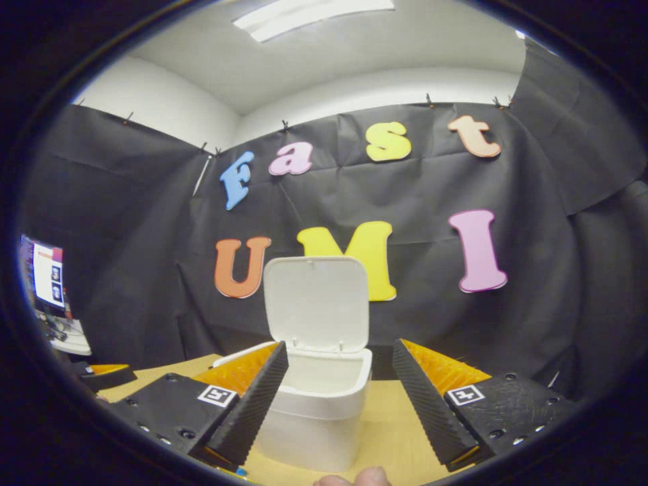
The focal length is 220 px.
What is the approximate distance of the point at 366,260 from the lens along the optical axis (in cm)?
71.0

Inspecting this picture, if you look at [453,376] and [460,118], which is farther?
[460,118]

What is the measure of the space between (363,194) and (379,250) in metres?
0.254

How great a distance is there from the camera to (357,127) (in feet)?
2.896

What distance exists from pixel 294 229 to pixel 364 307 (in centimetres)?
57.6

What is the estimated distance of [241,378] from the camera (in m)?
0.088

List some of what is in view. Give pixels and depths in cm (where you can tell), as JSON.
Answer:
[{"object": "bin", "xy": [318, 411]}, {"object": "lid", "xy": [316, 304], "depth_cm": 37.1}]

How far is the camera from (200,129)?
1.429m

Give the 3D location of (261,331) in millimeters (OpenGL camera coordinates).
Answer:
(-262, -404, -789)

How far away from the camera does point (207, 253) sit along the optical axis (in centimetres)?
99.2

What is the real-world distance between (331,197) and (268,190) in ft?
1.096

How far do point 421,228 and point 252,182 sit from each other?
847 mm

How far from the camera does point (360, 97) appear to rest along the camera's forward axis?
1.296m

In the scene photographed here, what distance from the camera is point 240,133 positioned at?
175.1 cm

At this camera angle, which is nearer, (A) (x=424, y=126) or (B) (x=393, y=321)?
(B) (x=393, y=321)

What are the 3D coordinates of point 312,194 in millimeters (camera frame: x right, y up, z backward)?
(-50, 228, -866)

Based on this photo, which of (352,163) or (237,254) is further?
(237,254)

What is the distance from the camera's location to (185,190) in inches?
43.71
